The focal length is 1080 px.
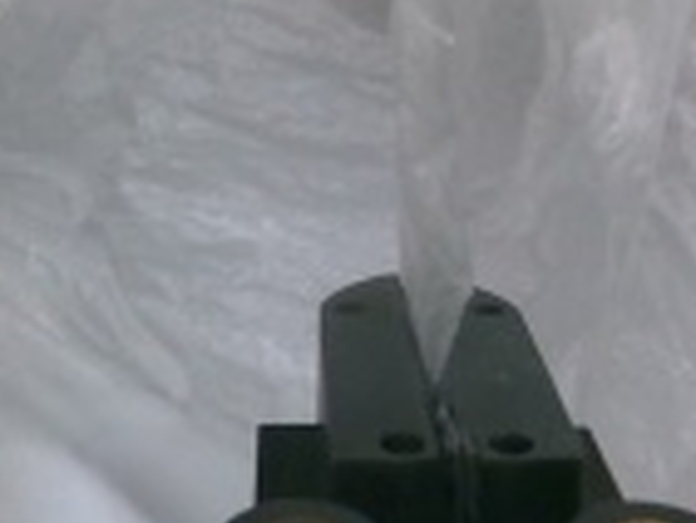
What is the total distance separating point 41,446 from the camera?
22.3 cm

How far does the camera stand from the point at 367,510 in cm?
8.1

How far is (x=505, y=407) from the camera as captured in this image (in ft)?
0.283

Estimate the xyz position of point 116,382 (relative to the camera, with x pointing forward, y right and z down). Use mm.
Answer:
(235, -51, 27)

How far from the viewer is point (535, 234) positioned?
0.427ft

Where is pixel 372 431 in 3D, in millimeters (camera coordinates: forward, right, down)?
(84, 2, 13)

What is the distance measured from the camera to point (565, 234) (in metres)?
0.132

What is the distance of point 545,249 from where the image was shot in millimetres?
131

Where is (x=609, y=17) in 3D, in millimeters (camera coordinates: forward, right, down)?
(133, 32, -30)

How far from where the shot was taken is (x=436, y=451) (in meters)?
0.081

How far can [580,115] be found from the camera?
0.131m

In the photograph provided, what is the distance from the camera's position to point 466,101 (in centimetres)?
12.5
